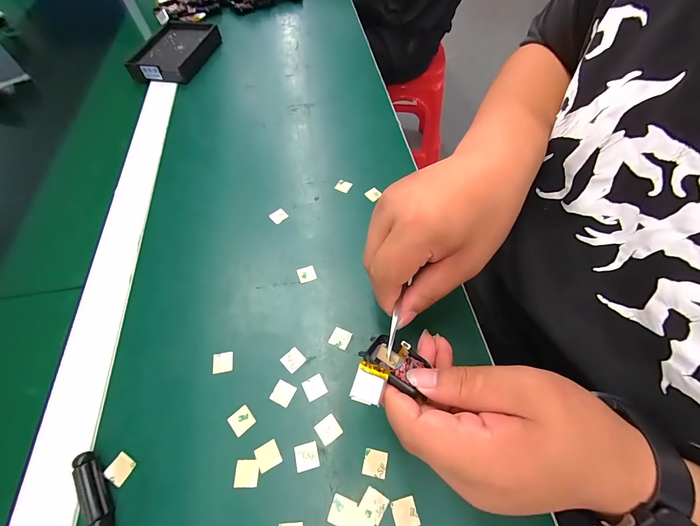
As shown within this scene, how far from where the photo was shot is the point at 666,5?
170mm

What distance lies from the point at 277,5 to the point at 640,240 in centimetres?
69.6

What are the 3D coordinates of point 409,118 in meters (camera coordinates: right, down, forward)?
(0.291, -0.704, 1.522)

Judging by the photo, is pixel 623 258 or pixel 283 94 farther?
pixel 283 94

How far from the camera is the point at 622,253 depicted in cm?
21.4

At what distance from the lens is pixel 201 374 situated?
0.809ft

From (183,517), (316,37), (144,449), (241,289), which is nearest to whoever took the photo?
(183,517)

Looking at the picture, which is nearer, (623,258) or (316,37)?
(623,258)

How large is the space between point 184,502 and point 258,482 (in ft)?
0.16

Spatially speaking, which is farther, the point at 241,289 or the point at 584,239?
the point at 241,289

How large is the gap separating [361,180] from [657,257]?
0.26 metres

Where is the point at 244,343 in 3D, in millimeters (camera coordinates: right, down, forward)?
(-87, 66, 258)

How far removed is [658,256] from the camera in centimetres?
19.0

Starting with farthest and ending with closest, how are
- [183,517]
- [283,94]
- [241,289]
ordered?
[283,94]
[241,289]
[183,517]

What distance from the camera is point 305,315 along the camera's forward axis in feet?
0.88

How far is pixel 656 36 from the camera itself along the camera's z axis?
6.84 inches

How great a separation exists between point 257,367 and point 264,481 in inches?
3.00

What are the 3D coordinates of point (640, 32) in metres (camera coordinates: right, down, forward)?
(0.169, -0.134, 0.182)

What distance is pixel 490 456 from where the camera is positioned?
15.2 cm

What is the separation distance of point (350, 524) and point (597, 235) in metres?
0.26

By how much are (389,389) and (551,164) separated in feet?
0.70

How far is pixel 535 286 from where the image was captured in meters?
0.28

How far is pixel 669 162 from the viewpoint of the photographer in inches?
6.95
